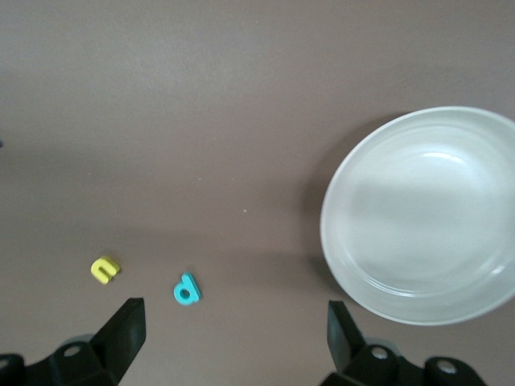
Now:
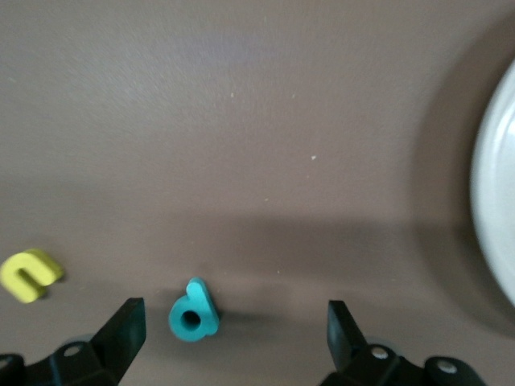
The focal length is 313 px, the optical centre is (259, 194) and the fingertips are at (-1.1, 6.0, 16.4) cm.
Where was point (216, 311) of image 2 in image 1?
[198, 289]
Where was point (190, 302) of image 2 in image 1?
[184, 285]
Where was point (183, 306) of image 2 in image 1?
[180, 287]
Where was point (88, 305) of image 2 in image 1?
[133, 285]
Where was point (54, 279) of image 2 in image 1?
[116, 272]
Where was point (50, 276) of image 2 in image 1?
[114, 270]
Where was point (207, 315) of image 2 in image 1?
[193, 291]
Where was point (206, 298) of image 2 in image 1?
[192, 283]
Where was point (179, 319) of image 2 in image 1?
[179, 293]
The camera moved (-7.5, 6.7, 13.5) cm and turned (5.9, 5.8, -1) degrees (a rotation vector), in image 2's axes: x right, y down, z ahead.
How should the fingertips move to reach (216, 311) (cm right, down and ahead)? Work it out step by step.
Same point in image 1: (198, 289)
Lens distortion: small
Without the rotation = (198, 289) rotated by (-5.9, -5.8, 1) degrees = (159, 327)
Shift in x = 159 − 216 = -57 px
Pixels from centre = 159 − 259 = -100 px
Depth = (focal length × move right − pixels from centre × move ahead) ÷ shift = (313 × (-7.5) − (-100) × 13.5) ÷ (-57) = (-2347.5 − (-1350)) ÷ (-57) = -997.5 ÷ (-57) = 17.5 cm
Right of the camera = (x − centre x) × depth ÷ focal length = (216 − 259) × 17.5 ÷ 313 = -2.4 cm
Down from the camera = (y − centre y) × depth ÷ focal length = (311 − 194) × 17.5 ÷ 313 = 6.5 cm
From the fingertips = (right, down, depth) − fingertips = (-2.4, 6.5, 17.5) − (-1.1, 6.0, 16.4) = (-1.3, 0.5, 1.1) cm
If I closed now, would that point be between the fingertips? maybe
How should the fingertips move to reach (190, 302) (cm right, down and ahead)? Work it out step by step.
Same point in image 1: (184, 285)
Lens distortion: small
Without the rotation = (184, 285) rotated by (-5.9, -5.8, 1) degrees = (144, 323)
Shift in x = 144 − 190 = -46 px
Pixels from centre = 144 − 259 = -115 px
Depth = (focal length × move right − pixels from centre × move ahead) ÷ shift = (313 × (-7.5) − (-115) × 13.5) ÷ (-46) = (-2347.5 − (-1552.5)) ÷ (-46) = -795 ÷ (-46) = 17.3 cm
Right of the camera = (x − centre x) × depth ÷ focal length = (190 − 259) × 17.3 ÷ 313 = -3.8 cm
Down from the camera = (y − centre y) × depth ÷ focal length = (302 − 194) × 17.3 ÷ 313 = 6.0 cm
From the fingertips = (right, down, depth) − fingertips = (-3.8, 6.0, 17.3) − (-1.1, 6.0, 16.4) = (-2.7, 0.0, 0.9) cm
If I closed now, would that point be between the fingertips? maybe
